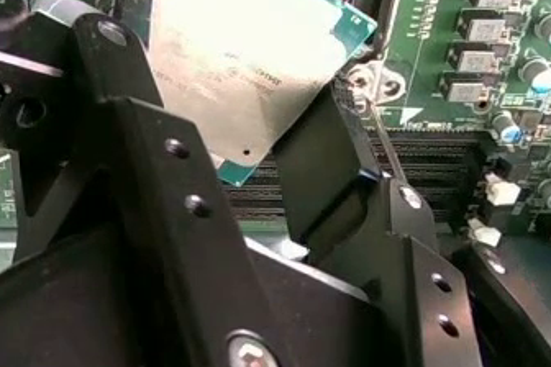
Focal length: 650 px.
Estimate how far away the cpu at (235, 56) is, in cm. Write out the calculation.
Actual size: about 4.3 cm
Edges: (153, 2), (306, 104)
Size in the image = sqrt((306 - 153)^2 + (104 - 2)^2) = 184 px
Distance = focal length * actual size / size in the image = 650 * 4.3 / 184 = 15.2 cm
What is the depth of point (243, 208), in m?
0.241
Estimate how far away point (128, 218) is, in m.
0.085
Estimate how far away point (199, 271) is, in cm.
7.6
